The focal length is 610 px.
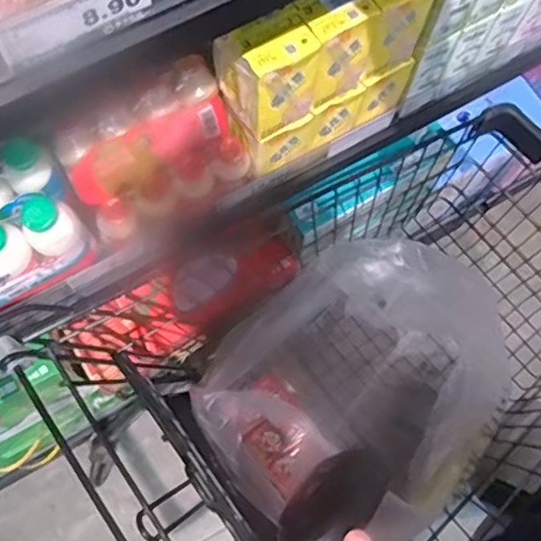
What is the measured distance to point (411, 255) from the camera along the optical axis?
869mm

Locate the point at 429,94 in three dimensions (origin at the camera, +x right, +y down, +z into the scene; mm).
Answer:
(190, -211, 747)

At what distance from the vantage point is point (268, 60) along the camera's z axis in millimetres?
527

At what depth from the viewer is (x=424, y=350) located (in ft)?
3.105

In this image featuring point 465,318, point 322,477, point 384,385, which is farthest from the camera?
point 384,385

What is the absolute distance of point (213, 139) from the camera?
2.112 feet

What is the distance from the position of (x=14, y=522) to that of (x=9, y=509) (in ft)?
0.090

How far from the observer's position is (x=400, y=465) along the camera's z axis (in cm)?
91.2

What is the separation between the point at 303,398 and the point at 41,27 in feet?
2.342

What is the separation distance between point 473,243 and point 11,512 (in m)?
1.032

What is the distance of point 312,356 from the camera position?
0.951m

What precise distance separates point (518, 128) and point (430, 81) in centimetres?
13.5

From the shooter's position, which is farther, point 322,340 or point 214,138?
point 322,340

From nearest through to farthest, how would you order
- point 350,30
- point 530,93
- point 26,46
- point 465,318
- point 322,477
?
point 26,46, point 322,477, point 350,30, point 465,318, point 530,93

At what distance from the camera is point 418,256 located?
2.848 ft

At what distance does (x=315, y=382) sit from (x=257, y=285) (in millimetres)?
174

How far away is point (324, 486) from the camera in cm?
40.4

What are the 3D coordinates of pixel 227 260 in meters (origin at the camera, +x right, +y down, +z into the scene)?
(-0.065, -0.016, 0.920)

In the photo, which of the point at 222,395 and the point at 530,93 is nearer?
the point at 222,395

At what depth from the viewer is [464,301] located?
84.3 cm

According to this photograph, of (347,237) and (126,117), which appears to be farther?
(347,237)

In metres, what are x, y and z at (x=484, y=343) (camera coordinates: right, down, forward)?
(0.286, 0.097, 0.831)

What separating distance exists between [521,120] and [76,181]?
532 millimetres
